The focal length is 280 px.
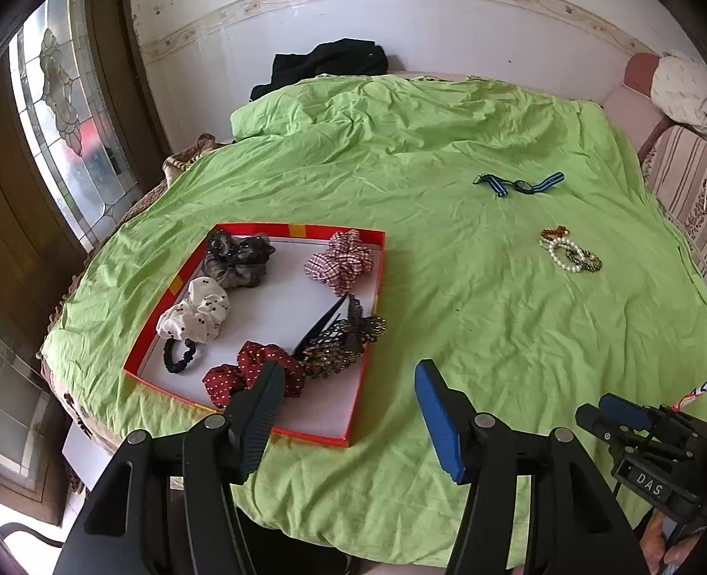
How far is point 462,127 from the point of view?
0.523 meters

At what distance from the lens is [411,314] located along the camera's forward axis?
303 millimetres

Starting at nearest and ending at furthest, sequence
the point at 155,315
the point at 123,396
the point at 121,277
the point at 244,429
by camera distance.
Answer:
the point at 244,429 < the point at 123,396 < the point at 155,315 < the point at 121,277

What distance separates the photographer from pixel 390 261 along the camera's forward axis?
363 mm

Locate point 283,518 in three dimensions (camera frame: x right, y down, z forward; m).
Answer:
(-0.059, 0.194, 0.174)

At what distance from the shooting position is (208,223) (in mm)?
440

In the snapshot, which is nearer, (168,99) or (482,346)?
(482,346)

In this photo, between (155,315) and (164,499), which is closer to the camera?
(164,499)

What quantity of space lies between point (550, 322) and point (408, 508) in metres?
0.256

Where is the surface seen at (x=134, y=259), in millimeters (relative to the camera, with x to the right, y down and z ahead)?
(-379, -50, 380)

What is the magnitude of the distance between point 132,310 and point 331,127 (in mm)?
549

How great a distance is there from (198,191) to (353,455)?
0.601 meters

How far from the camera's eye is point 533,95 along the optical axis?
0.480 meters

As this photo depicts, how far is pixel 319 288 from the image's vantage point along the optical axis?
328 mm

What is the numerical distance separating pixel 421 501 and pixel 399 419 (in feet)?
0.252

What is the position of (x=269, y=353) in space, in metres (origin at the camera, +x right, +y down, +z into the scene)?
(-0.073, 0.057, 0.234)

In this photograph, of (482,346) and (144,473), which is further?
(482,346)

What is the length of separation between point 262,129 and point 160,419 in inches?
27.77

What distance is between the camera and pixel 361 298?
31.5 cm

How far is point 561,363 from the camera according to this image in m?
0.236

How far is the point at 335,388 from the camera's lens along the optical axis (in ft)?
0.795

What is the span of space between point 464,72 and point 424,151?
0.452 meters

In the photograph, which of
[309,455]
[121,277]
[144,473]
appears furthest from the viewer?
[121,277]
